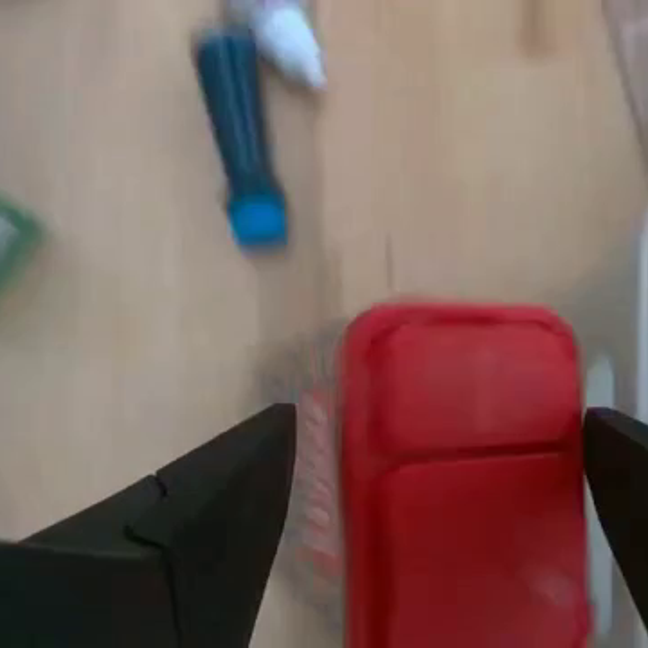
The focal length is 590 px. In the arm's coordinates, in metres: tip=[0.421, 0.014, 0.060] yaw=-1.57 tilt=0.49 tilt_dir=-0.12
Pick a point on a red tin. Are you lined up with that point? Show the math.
Red tin: pixel (458, 472)
Spot straight below the gripper: (451, 426)
Error right in the picture ≈ -0.002 m
Error up in the picture ≈ -0.007 m
Picture right, in the arm's axes = (cos(yaw), sin(yaw)) = (cos(-1.57), sin(-1.57)) = (0.001, -1.000)
Picture up, in the arm's axes = (-sin(yaw), cos(yaw)) = (1.000, 0.001)
Move = error right * picture right + error up * picture up = -0.002 * (0.001, -1.000) + (-0.007) * (1.000, 0.001) = (-0.007, 0.002) m
Goal = tip + move = (0.421, 0.014) + (-0.007, 0.002) = (0.414, 0.016) m
Distance to move = sqrt((-0.007)^2 + 0.002^2) = 0.007 m
Lined up (within 0.02 m)? 0.007 < 0.02, so yes
